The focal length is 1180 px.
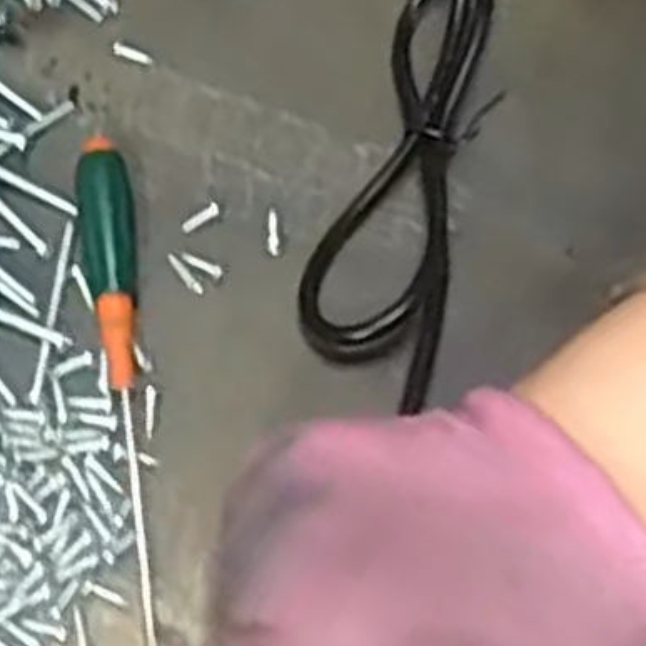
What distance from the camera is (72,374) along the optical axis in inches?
13.06

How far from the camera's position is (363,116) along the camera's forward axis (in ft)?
1.264

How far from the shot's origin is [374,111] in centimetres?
38.6

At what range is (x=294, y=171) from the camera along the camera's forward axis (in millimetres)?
371

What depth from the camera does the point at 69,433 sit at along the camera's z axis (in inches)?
12.79

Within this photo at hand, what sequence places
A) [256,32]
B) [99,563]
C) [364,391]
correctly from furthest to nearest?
[256,32] → [364,391] → [99,563]

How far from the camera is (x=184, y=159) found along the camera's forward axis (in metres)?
0.367

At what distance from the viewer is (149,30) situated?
384 millimetres

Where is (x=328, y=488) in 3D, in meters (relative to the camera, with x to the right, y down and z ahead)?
(0.001, 0.034, 0.255)

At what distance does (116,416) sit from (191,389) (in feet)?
0.077

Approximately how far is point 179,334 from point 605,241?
0.448ft

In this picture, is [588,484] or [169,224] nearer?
[588,484]

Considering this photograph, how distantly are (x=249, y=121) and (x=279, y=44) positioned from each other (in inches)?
1.34

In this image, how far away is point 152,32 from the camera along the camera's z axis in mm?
384

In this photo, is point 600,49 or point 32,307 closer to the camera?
point 32,307

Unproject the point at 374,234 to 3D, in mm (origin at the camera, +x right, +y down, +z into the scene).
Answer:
(16, -28, 368)

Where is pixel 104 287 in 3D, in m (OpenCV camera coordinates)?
(-0.063, -0.010, 0.338)

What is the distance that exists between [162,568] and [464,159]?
0.528 feet

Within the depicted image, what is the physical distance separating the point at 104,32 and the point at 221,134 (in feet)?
0.180

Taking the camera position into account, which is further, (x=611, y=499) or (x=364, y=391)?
(x=364, y=391)

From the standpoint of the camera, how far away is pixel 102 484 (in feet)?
1.055

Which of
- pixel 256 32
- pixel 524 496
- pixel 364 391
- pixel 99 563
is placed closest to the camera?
pixel 524 496

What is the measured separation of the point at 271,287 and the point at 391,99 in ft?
0.264
